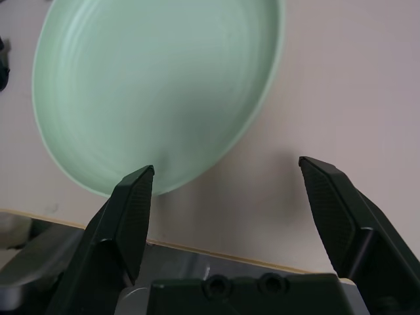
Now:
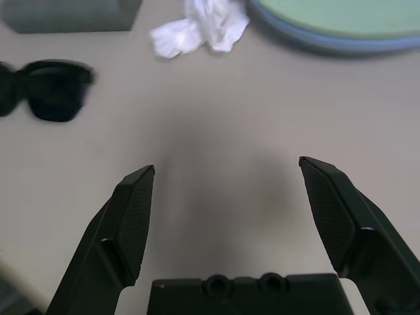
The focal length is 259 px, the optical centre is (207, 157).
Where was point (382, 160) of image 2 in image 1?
out of view
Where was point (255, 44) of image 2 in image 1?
out of view
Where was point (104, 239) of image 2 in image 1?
on the gripper
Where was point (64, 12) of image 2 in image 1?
out of view
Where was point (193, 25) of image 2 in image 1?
out of view
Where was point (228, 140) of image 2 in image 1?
[123, 34]
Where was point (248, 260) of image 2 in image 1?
[162, 111]
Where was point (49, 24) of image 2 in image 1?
out of view
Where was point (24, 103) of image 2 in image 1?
out of view
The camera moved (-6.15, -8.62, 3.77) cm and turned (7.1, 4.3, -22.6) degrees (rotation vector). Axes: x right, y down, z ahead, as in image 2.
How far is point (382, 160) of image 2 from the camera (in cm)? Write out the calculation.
Match in image 1: out of view, so can't triangulate
Depth: about 15.8 cm
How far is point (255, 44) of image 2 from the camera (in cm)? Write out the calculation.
Match in image 1: out of view, so can't triangulate
Depth: about 20.6 cm
